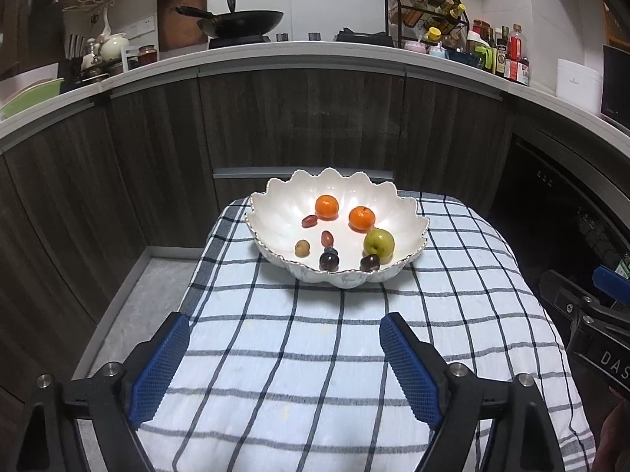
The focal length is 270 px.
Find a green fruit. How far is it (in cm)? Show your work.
Pixel: (377, 242)
Endpoints: (374, 254), (385, 230)
Size in the image = √((385 − 374)² + (254 − 230)²) = 26 px
Real size ≈ 3.9 cm
Depth = focal length × real size ÷ size in the image = 270 × 3.9 ÷ 26 = 40.5 cm
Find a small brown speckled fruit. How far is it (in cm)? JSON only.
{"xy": [303, 246], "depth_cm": 39.9}
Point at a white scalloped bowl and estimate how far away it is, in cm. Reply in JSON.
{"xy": [274, 221], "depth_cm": 45.4}
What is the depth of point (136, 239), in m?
1.008
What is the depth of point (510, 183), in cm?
61.6
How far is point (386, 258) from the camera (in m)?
0.382
